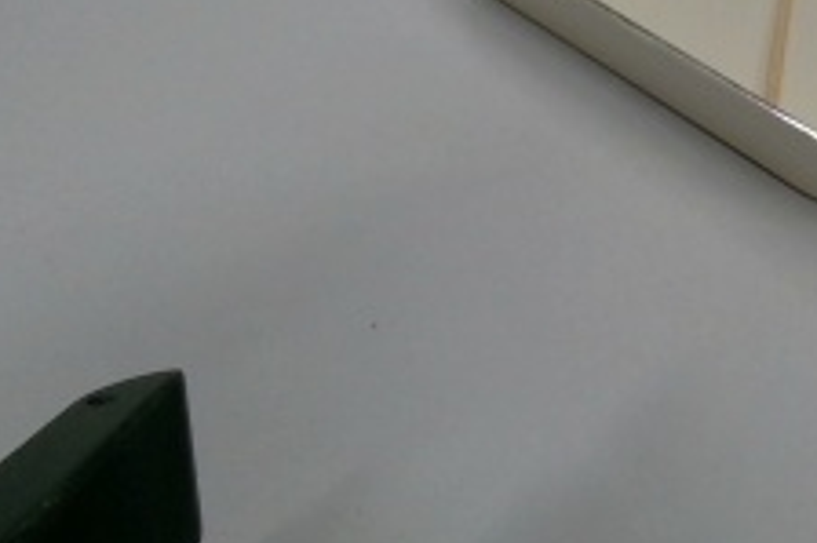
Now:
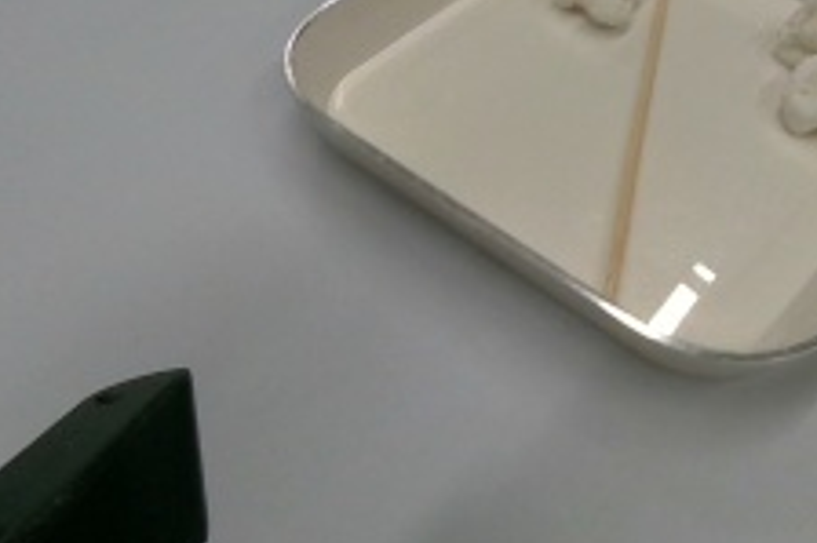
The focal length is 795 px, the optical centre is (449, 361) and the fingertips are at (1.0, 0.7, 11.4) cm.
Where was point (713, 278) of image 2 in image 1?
out of view
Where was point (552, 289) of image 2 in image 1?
[709, 119]
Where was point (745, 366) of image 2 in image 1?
out of view
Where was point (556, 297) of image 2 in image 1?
[711, 129]
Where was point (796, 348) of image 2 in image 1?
out of view
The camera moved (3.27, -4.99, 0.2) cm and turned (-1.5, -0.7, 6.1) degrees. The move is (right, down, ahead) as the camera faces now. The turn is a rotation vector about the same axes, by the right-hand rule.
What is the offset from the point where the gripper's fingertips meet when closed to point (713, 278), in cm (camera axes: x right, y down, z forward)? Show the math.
In image 1: out of view, so can't triangulate
Estimated depth ≈ 18.1 cm
Right of the camera = (x - centre x) * depth / focal length = (713 - 449) * 18.1 / 795 = 6.0 cm
Down from the camera = (y - centre y) * depth / focal length = (278 - 361) * 18.1 / 795 = -1.9 cm
Offset = (right, down, depth) - fingertips = (6.0, -1.9, 18.1) - (1.0, 0.7, 11.4) = (5.0, -2.6, 6.7) cm
Between the fingers? no
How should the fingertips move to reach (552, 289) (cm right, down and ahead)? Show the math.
In image 1: (709, 119)
Lens distortion: small
Corrected for the turn = (709, 119) rotated by (1.5, 0.7, -6.1) degrees = (693, 68)
Disparity in y = 68 - 289 = -221 px
Pixels from centre = 68 - 361 = -293 px
Depth = (focal length * move down - pixels from centre * move ahead) / disparity = (795 * (-4.99) - (-293) * 0.2) / (-221) = (-3967.05 - (-58.6)) / (-221) = -3908.45 / (-221) = 17.7 cm
Right of the camera = (x - centre x) * depth / focal length = (552 - 449) * 17.7 / 795 = 2.3 cm
Down from the camera = (y - centre y) * depth / focal length = (289 - 361) * 17.7 / 795 = -1.6 cm
Offset = (right, down, depth) - fingertips = (2.3, -1.6, 17.7) - (1.0, 0.7, 11.4) = (1.3, -2.3, 6.3) cm
Between the fingers? no
